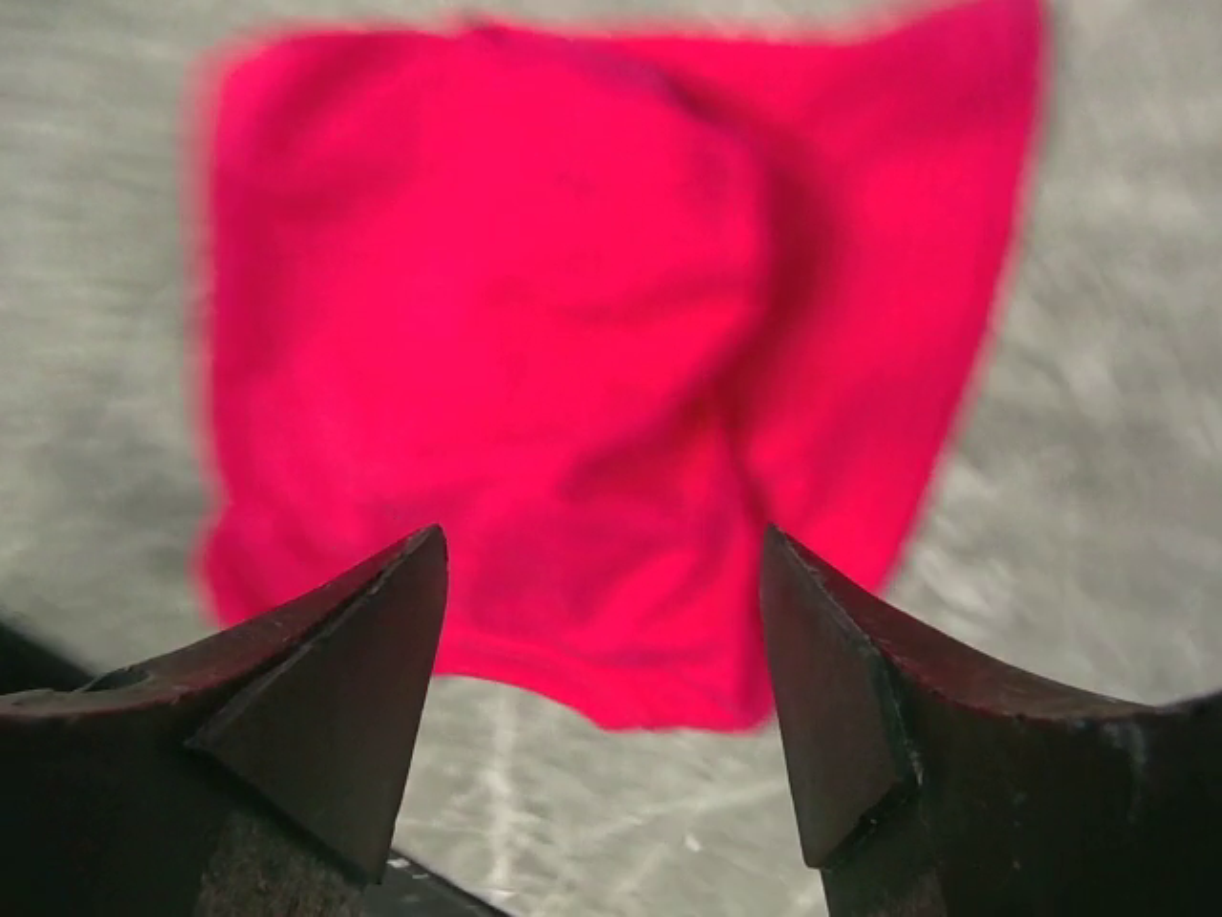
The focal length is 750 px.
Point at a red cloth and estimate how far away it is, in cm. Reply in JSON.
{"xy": [596, 304], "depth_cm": 25.7}
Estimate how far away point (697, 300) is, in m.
0.25
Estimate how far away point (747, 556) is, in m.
0.27
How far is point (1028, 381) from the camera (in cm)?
25.5
